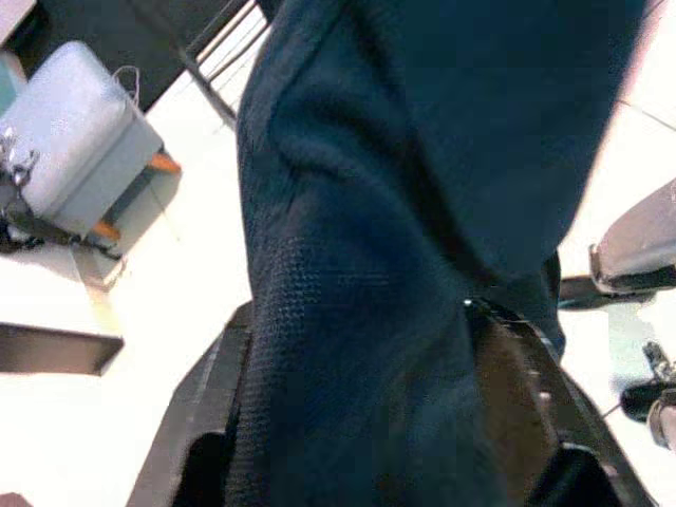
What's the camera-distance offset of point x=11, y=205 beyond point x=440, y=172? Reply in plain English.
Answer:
Around 93.3 cm, I think.
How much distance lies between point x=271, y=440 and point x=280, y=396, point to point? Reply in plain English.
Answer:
That's roughly 0.7 cm.
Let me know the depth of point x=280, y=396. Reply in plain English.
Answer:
6.5 cm or so.
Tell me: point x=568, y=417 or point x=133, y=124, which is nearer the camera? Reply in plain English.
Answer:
Closer: point x=568, y=417
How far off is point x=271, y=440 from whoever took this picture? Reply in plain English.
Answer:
That's 6.4 cm.
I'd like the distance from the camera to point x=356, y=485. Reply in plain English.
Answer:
Somewhere near 7.2 cm.
